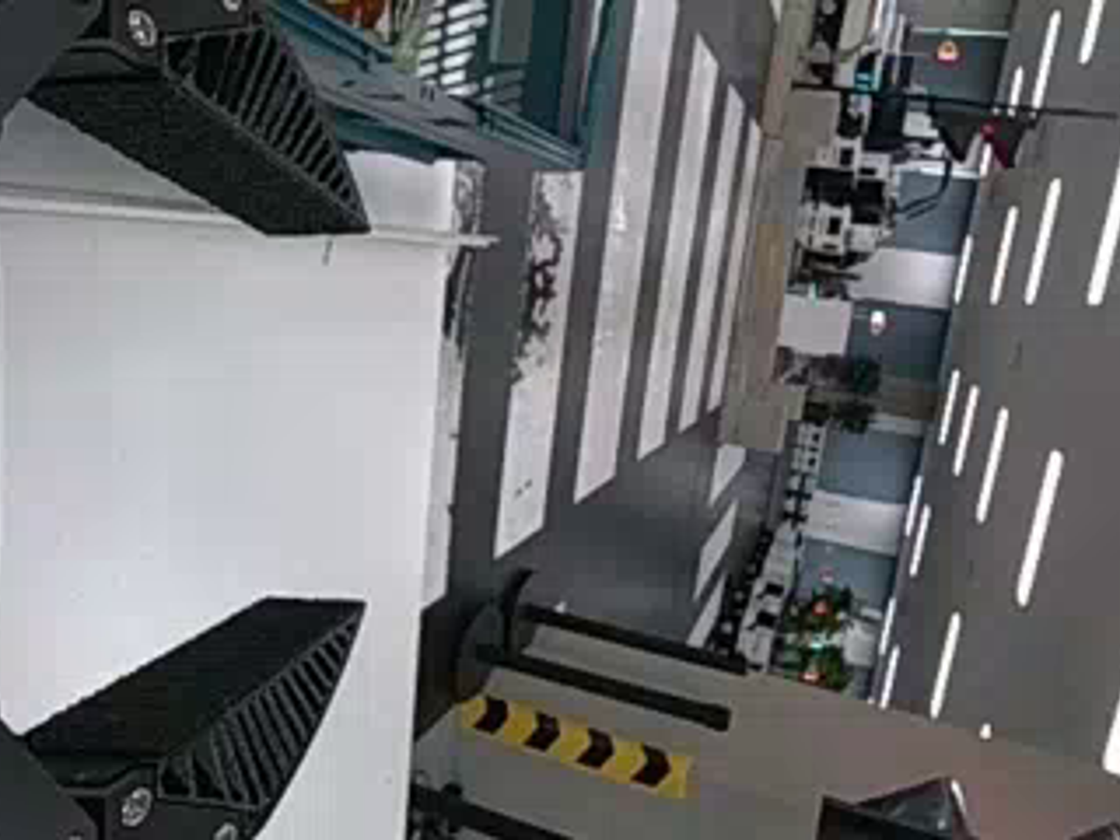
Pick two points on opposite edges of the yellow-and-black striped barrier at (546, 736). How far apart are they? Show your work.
Actual span: about 78.0 cm
Edges: (465, 711), (689, 781)
Span in pixels = sqrt((689 - 465)^2 + (781 - 711)^2) = 235 px
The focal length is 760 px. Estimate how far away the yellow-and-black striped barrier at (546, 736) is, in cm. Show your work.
Depth = focal length * actual span / span in pixels = 760 * 78.0 / 235 = 252.3 cm
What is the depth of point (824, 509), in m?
13.37
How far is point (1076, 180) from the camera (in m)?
6.87
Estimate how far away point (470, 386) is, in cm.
223.8
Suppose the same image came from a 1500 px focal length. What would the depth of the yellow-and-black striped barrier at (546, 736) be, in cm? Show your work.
Depth = focal length * actual span / span in pixels = 1500 * 78.0 / 235 = 497.9 cm
